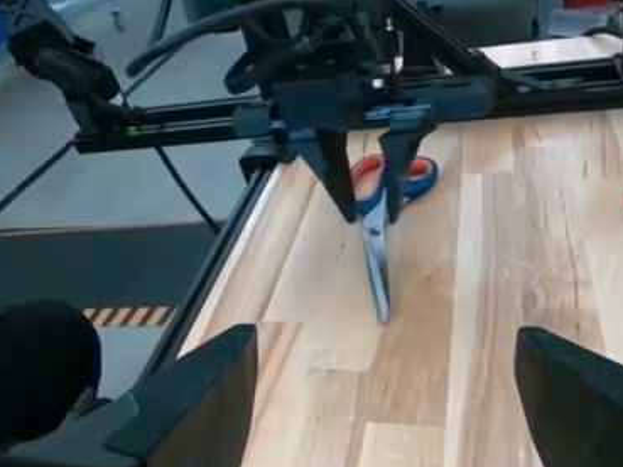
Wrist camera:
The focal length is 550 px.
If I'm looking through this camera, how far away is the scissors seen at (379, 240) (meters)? 0.393 meters
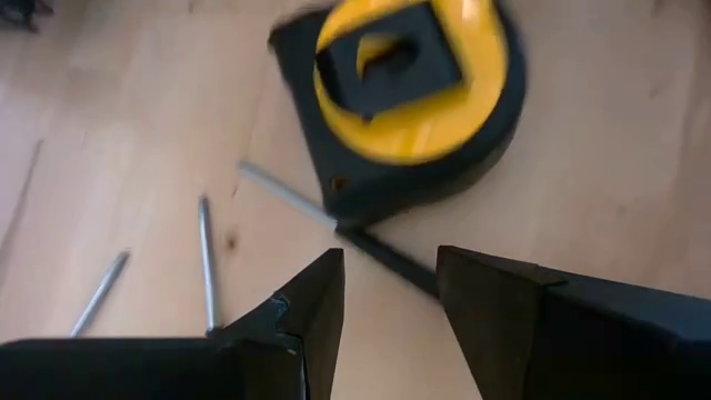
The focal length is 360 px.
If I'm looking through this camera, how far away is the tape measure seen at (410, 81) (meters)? 0.105 meters
